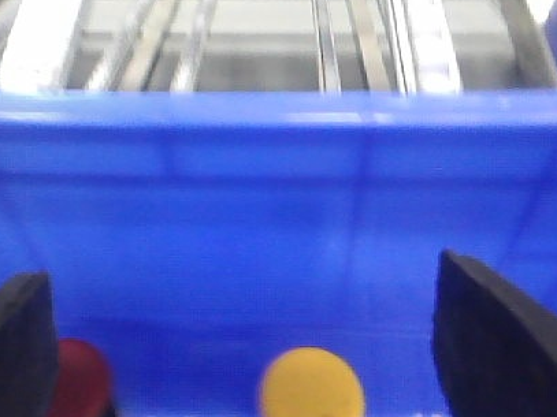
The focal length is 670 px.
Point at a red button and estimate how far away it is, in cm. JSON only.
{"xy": [84, 386], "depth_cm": 25.1}
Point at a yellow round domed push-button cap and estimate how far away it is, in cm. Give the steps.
Location: (311, 398)
Endpoints: (260, 403), (364, 403)
Size in pixels = 364 − 260 = 104 px
Real size ≈ 3.7 cm
Distance = focal length × real size / size in pixels = 670 × 3.7 / 104 = 23.8 cm
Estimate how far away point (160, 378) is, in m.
0.322
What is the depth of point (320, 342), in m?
0.329
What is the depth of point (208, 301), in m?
0.316
